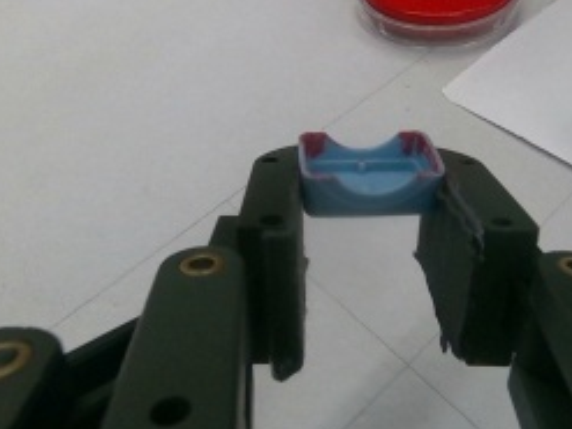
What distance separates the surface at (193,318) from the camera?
In this image, the depth of the surface at (193,318) is roughly 6.5 cm.
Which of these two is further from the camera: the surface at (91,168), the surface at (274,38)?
Between the surface at (91,168) and the surface at (274,38), the one lying at greater depth is the surface at (274,38).
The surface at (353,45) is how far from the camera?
The distance from the camera to the surface at (353,45) is 23.7 cm.
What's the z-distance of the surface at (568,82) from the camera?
The estimated depth of the surface at (568,82) from the camera is 20.1 cm.
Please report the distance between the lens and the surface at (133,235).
The surface at (133,235) sits 18.6 cm from the camera.
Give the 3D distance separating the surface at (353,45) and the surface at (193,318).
The distance separating the surface at (353,45) and the surface at (193,318) is roughly 20.0 cm.
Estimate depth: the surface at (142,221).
Along the camera's viewing axis, the surface at (142,221) is 19.0 cm out.
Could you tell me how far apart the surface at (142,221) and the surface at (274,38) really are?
The segment joining the surface at (142,221) and the surface at (274,38) has a length of 11.7 cm.
